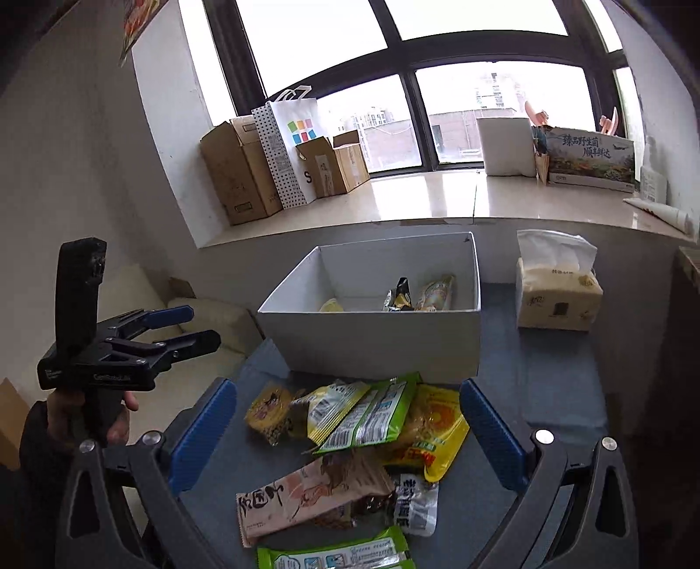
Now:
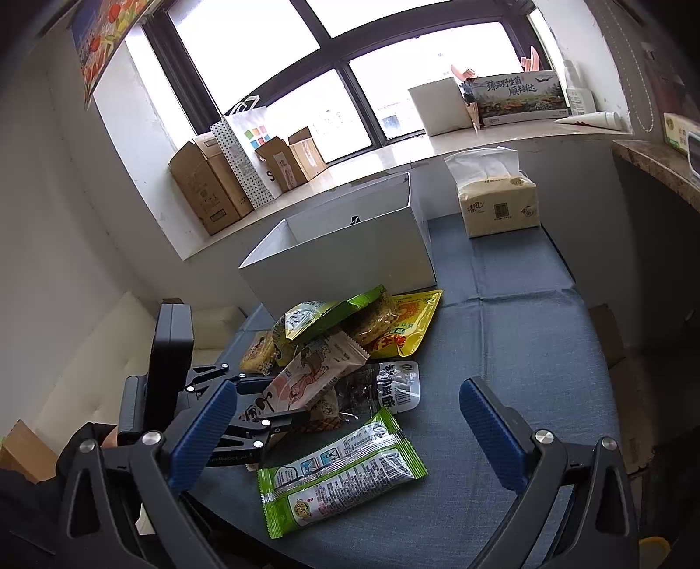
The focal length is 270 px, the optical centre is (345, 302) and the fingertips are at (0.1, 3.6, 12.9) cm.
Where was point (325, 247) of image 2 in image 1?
[367, 324]
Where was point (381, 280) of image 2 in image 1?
[420, 368]
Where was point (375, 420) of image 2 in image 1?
[385, 535]
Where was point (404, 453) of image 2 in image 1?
out of view
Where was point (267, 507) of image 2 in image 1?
out of view
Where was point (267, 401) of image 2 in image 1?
[278, 493]
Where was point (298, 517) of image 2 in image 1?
out of view
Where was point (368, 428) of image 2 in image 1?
[378, 543]
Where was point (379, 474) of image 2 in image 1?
out of view
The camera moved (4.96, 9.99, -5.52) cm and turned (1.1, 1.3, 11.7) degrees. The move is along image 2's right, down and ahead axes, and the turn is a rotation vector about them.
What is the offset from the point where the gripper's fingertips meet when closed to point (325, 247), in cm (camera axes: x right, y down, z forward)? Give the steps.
In image 1: (367, 324)
Lens distortion: small
With the camera's turn undone = (367, 324) rotated by (-1.1, -1.3, -11.7) degrees = (365, 325)
Shift in y = 325 - 247 = 78 px
Pixels from centre = 325 - 302 = 23 px
Depth = (focal length * move down - pixels from centre * move ahead) / shift = (270 * 9.99 - 23 * (-5.52)) / 78 = (2697.3 - (-126.96)) / 78 = 2824.26 / 78 = 36.2 cm
Right of the camera = (x - centre x) * depth / focal length = (325 - 345) * 36.2 / 270 = -2.7 cm
Down from the camera = (y - centre y) * depth / focal length = (247 - 302) * 36.2 / 270 = -7.4 cm
Offset = (right, down, depth) - fingertips = (-2.7, -7.4, 36.2) - (0.1, 3.6, 12.9) = (-2.8, -11.0, 23.3) cm
Is that point where the fingertips would close? no
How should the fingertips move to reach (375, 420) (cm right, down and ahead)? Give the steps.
In image 1: (385, 535)
Lens distortion: too large to triangulate
Depth ≈ 23.3 cm
Right of the camera ≈ 2.8 cm
Down from the camera ≈ 11.0 cm
Offset = (right, down, depth) - fingertips = (2.8, 11.0, 23.3) - (0.1, 3.6, 12.9) = (2.7, 7.4, 10.4) cm
Is that point where the fingertips would close? no
